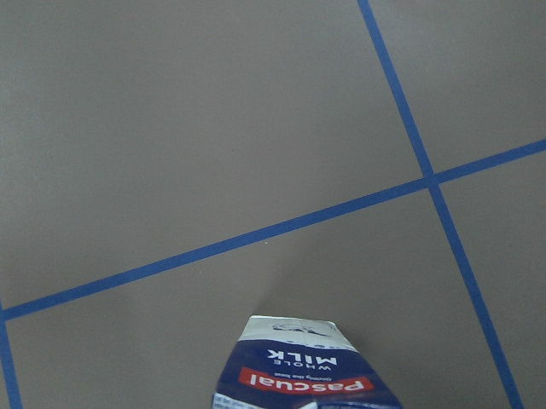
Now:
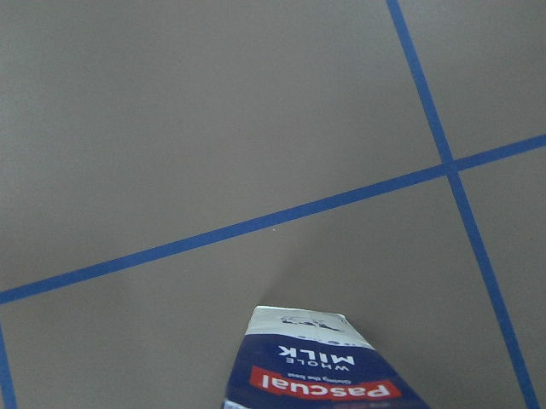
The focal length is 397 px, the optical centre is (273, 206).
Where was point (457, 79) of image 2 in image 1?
[435, 98]
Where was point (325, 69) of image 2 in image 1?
[311, 91]
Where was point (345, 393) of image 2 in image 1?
[325, 388]
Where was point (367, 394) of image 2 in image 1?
[344, 388]
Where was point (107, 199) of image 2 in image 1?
[109, 218]
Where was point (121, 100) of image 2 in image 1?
[121, 124]
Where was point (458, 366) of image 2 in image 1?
[444, 369]
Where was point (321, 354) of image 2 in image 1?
[306, 356]
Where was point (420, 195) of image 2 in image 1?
[403, 207]
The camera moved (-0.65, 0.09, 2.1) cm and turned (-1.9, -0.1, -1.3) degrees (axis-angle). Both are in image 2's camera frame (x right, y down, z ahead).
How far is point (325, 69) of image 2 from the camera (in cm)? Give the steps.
Match in image 1: (311, 91)
Lens distortion: small
With the camera's turn undone = (311, 91) rotated by (1.9, 0.1, 1.3) degrees = (315, 77)
Disparity in x = 315 - 325 = -10 px
Pixels from centre = 315 - 273 = 42 px
Depth = (focal length * move right - pixels from centre * move ahead) / disparity = (397 * (-0.65) - 42 * 2.1) / (-10) = (-258.05 - 88.2) / (-10) = -346.25 / (-10) = 34.6 cm
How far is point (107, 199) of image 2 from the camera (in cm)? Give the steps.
Match in image 1: (109, 218)
Lens distortion: small
With the camera's turn undone = (109, 218) rotated by (1.9, 0.1, 1.3) degrees = (110, 201)
Disparity in x = 110 - 107 = 3 px, too small to triangulate
Estimated depth ≈ 33.7 cm
